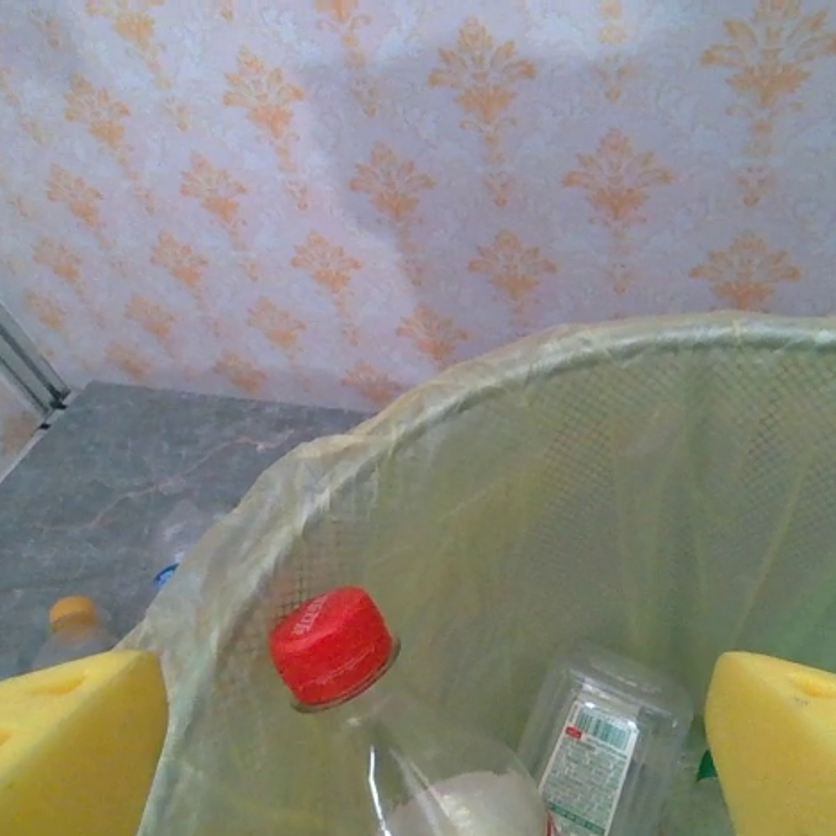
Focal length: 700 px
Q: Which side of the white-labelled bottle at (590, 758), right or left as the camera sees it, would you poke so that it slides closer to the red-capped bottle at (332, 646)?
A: Right.
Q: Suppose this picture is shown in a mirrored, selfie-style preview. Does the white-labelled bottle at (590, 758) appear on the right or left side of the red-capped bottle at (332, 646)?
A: Left.
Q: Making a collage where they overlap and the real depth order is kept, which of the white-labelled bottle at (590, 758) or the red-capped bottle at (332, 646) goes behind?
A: The white-labelled bottle.
